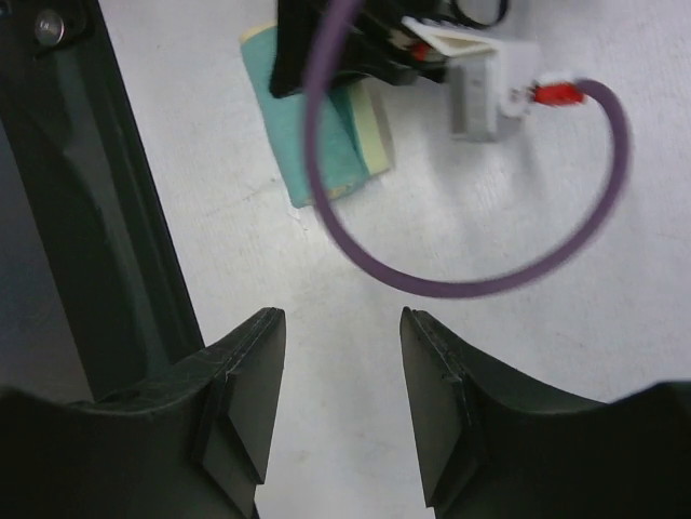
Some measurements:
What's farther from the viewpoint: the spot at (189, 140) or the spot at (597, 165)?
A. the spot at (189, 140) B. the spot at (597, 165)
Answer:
A
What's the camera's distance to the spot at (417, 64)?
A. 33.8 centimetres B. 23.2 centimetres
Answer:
B
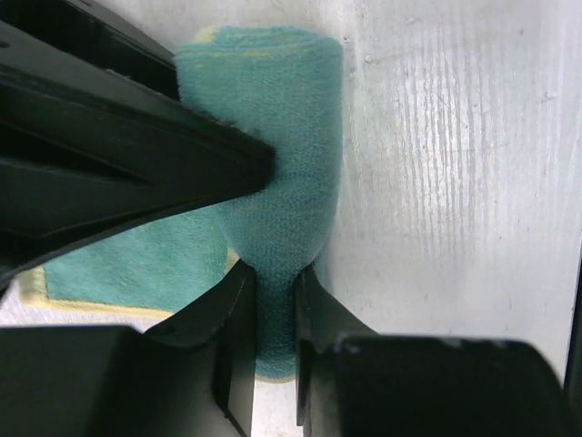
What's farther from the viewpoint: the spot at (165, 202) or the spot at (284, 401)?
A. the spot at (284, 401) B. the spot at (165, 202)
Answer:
A
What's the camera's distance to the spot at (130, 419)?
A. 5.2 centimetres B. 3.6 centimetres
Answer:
B
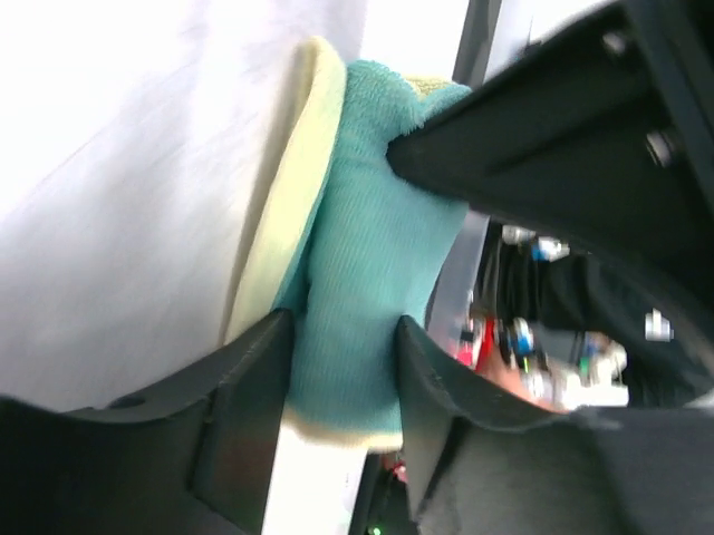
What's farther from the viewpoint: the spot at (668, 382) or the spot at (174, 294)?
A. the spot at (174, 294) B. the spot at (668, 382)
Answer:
B
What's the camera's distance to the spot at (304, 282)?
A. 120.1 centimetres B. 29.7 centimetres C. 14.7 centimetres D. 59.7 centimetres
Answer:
C
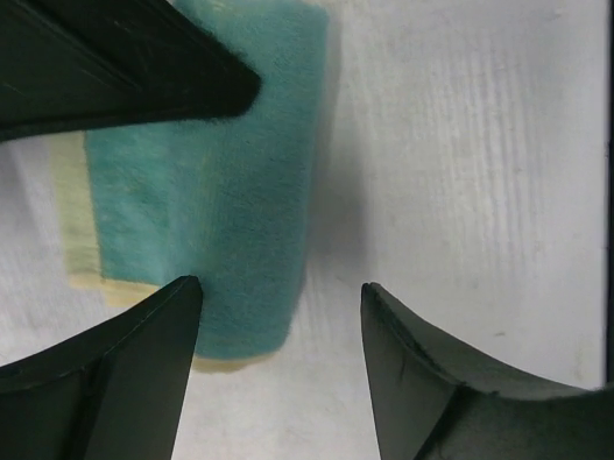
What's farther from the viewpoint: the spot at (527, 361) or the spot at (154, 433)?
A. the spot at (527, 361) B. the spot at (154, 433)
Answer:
A
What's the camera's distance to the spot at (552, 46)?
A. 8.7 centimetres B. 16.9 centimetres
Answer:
B
